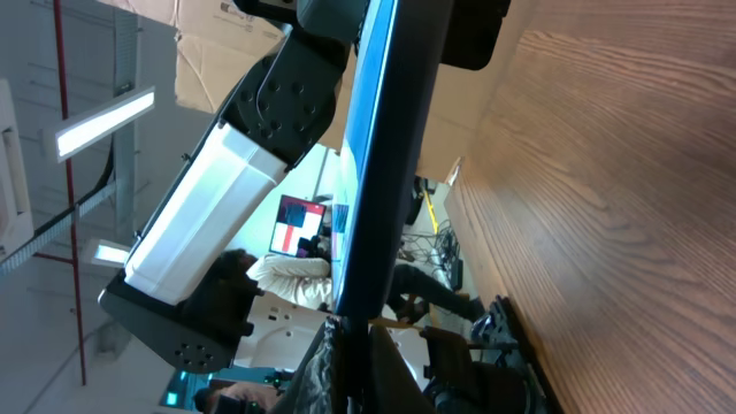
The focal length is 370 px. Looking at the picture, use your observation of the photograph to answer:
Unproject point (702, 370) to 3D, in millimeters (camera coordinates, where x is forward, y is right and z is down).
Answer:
(292, 265, 131)

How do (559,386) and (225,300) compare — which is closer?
(225,300)

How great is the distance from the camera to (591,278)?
41.9 centimetres

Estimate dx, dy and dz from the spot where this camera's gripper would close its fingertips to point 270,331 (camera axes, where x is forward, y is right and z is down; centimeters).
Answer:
(26.7, -9.1, 8.8)

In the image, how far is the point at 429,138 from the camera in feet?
2.795

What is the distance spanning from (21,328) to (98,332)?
2.264ft

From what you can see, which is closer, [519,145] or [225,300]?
[225,300]

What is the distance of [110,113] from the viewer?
8.381ft

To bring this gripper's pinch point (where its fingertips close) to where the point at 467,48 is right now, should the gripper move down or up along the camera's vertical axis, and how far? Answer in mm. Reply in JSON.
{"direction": "up", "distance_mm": 94}

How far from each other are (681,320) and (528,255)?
0.230 m

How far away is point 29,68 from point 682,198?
3711 mm

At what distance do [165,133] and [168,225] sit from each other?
3.657 m

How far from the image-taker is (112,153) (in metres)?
3.067

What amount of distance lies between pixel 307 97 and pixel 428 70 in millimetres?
179

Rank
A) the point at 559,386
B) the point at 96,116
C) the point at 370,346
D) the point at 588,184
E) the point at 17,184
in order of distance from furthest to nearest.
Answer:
1. the point at 96,116
2. the point at 17,184
3. the point at 588,184
4. the point at 559,386
5. the point at 370,346

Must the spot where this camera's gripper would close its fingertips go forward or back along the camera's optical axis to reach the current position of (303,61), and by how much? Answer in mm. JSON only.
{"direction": "forward", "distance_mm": 126}

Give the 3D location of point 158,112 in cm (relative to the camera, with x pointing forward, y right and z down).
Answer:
(334.9, -186.6, -83.9)

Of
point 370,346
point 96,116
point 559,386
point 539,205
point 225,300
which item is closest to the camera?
point 370,346

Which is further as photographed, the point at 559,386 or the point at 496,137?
the point at 496,137

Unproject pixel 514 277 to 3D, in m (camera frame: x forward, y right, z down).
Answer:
(0.559, 0.225, 0.109)

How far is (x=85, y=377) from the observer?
11.780ft

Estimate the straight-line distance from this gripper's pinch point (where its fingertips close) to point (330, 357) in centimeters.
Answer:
2.4

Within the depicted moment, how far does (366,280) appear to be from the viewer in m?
0.076

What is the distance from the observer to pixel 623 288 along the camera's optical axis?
0.378 meters

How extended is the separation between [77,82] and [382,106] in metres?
3.812

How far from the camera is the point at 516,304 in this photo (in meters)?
0.536

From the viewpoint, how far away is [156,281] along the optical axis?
30.5cm
